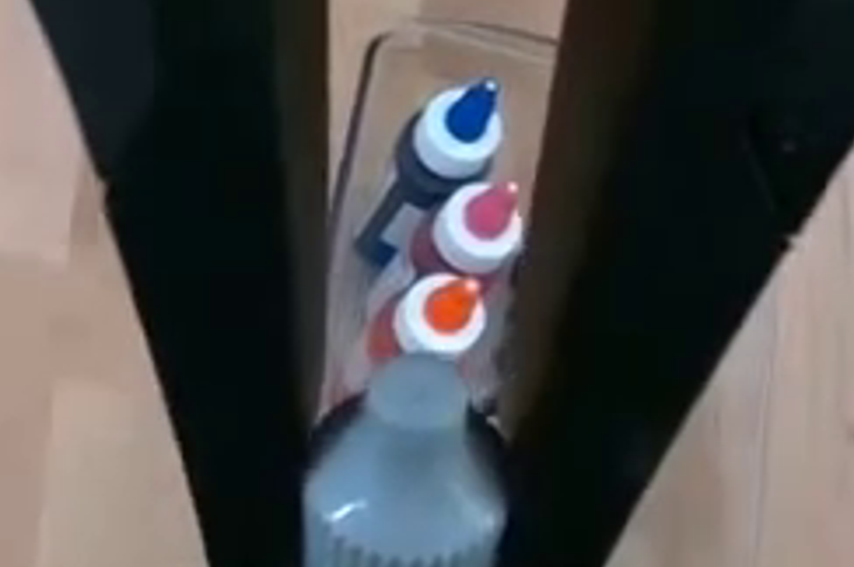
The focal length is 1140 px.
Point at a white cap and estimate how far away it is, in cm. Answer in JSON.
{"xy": [400, 484], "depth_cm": 8.1}
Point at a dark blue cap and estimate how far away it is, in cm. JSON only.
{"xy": [470, 106], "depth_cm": 38.5}
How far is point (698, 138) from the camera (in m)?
0.064
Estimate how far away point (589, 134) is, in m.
0.070
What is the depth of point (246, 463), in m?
0.080
